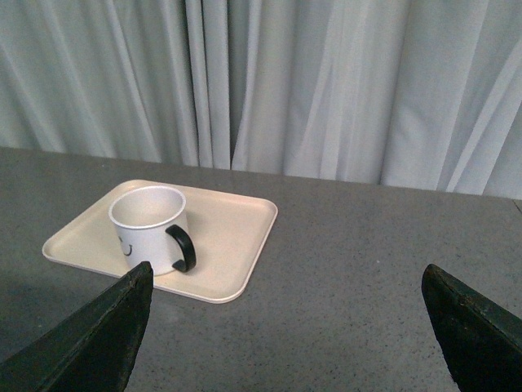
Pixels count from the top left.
Give me the width of the mug located at x=148, y=216, please.
[a] 4.6 centimetres
[b] 8.2 centimetres
[b] 8.2 centimetres
Please tell me how long the mug located at x=148, y=216 is.
[a] 12.1 centimetres
[b] 6.4 centimetres
[c] 22.8 centimetres
[a] 12.1 centimetres
Work out how far the mug located at x=148, y=216 is from the camera's viewpoint.
[a] 21.6 centimetres
[b] 10.1 centimetres
[c] 97.9 centimetres
[d] 45.9 centimetres
[d] 45.9 centimetres
i need the depth for the handle located at x=183, y=265
[a] 41.4 centimetres
[b] 20.8 centimetres
[a] 41.4 centimetres
